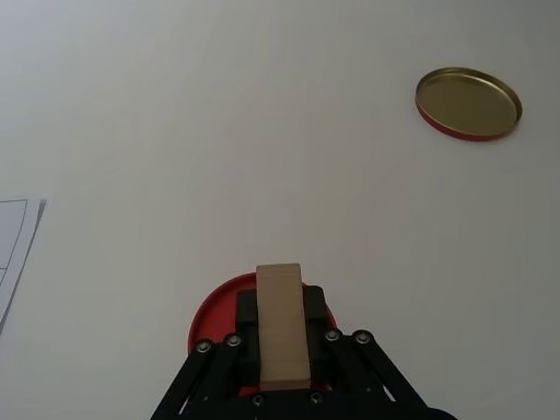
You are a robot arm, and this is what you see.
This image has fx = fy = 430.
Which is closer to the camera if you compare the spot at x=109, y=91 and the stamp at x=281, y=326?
The stamp at x=281, y=326 is the nearer one.
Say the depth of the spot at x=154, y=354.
It's about 18.6cm away.
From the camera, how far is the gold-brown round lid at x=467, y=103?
Roughly 26.8cm.
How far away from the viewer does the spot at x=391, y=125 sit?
26.1cm.
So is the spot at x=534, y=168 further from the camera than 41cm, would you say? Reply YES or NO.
NO.
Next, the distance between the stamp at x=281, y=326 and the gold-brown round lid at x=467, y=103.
approx 19.5cm
